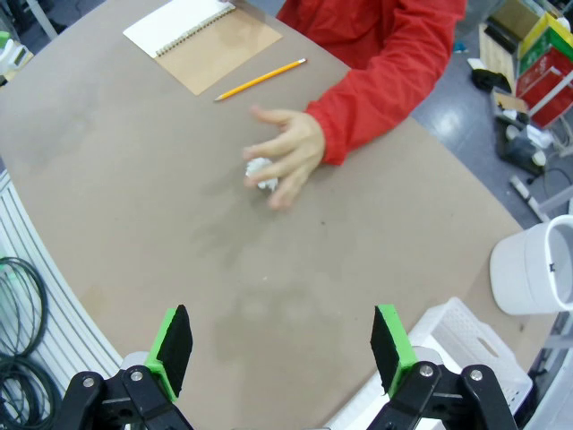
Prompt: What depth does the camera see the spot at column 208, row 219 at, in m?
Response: It's 0.452 m away.

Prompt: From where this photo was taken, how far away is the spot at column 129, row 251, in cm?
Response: About 43.3 cm from the camera.

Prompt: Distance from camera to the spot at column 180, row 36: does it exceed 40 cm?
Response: yep

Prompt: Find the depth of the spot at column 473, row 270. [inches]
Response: Roughly 17.8 in.

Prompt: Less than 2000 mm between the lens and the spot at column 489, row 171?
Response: yep

